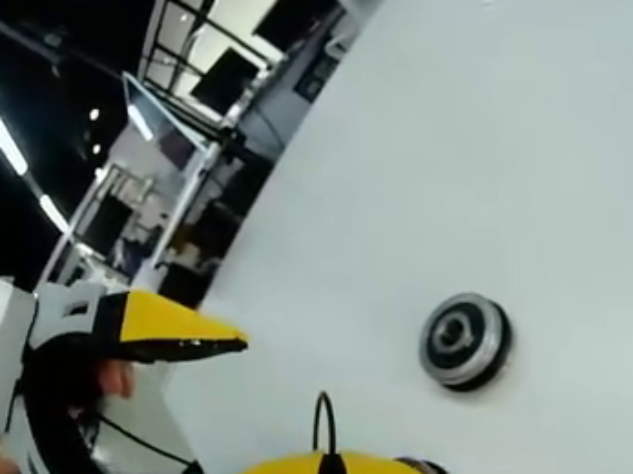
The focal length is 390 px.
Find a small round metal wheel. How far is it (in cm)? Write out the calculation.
Position in the image: (466, 340)
Endpoints: (443, 386), (487, 299)
Size in the image = sqrt((487 - 443)**2 + (386 - 299)**2) = 97 px
Physical size ~ 4.1 cm
Distance from the camera = focal length * physical size / size in the image = 390 * 4.1 / 97 = 16.5 cm
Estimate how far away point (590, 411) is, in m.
0.109
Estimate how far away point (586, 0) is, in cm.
21.1
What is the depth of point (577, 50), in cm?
20.0
